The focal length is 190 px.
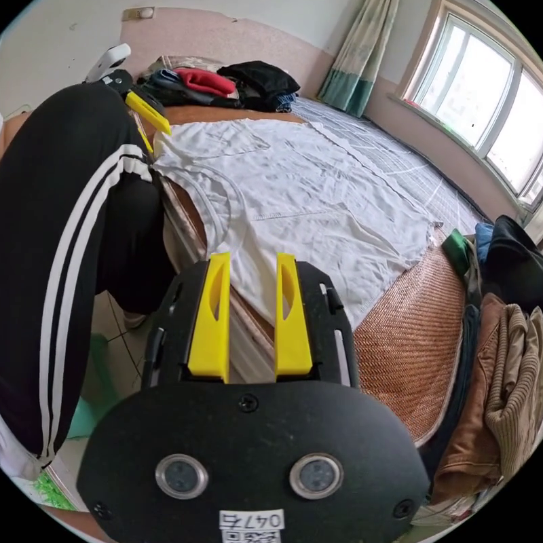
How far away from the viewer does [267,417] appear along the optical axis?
44 mm

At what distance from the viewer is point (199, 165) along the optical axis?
0.301 metres

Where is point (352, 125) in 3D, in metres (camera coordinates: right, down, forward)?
(0.605, -1.042, 1.064)

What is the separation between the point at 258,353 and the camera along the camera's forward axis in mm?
208

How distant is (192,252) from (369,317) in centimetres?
26.4

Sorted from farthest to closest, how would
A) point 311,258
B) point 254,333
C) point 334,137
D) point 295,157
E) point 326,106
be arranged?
1. point 326,106
2. point 334,137
3. point 295,157
4. point 311,258
5. point 254,333

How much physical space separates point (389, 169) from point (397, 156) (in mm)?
472

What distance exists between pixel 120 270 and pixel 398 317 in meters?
0.449

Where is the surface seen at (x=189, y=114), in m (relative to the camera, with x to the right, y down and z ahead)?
(-0.255, -0.489, 0.437)

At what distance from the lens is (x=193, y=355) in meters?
0.063

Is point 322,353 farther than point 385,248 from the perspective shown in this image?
No

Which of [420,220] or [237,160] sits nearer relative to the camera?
[237,160]

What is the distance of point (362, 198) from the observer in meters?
0.416

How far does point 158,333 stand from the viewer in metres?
0.067

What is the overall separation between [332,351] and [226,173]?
32.9 centimetres

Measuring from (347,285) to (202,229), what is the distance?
8.38 inches

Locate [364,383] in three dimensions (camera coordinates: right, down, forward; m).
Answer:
(0.110, 0.134, 0.191)

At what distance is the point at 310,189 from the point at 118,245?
13.94 inches

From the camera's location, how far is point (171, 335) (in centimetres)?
6.8

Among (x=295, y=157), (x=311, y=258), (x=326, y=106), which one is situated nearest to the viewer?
(x=311, y=258)

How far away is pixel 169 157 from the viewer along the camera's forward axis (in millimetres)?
297

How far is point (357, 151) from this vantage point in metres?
0.637

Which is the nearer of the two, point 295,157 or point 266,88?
point 295,157
